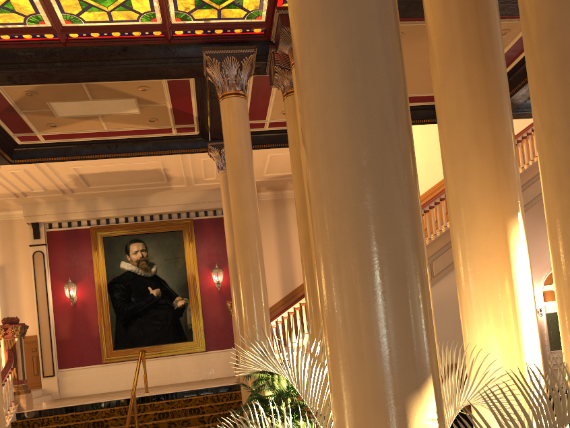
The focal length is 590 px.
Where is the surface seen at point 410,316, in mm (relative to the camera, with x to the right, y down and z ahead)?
(367, 293, 1656)

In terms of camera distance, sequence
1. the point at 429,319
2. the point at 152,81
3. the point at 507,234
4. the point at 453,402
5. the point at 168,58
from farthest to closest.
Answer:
the point at 152,81 → the point at 168,58 → the point at 507,234 → the point at 453,402 → the point at 429,319

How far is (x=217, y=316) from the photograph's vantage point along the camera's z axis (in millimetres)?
15057

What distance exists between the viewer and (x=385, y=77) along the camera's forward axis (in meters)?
1.82

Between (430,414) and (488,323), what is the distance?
1.08 m

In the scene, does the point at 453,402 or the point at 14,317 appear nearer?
the point at 453,402

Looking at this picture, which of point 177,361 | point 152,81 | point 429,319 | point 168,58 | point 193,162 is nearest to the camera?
point 429,319

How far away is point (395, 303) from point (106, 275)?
560 inches

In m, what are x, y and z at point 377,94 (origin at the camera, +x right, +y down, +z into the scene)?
(0.27, -0.35, 1.80)

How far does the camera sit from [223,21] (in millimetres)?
7735

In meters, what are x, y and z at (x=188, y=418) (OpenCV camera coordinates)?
(-1.65, 3.57, 9.98)

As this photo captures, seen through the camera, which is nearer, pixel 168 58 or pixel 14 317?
pixel 168 58

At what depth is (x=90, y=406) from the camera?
35.0 ft

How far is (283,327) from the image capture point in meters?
15.4

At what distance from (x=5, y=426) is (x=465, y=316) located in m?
9.74

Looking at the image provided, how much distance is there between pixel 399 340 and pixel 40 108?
915 cm

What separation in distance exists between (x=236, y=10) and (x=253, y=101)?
2.67 meters

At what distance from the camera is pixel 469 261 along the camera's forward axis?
267 cm

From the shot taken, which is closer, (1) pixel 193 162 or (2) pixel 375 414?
(2) pixel 375 414

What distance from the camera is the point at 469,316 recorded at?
2.64 metres

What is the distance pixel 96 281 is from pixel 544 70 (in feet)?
46.6

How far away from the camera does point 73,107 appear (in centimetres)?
968

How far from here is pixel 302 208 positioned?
24.8ft
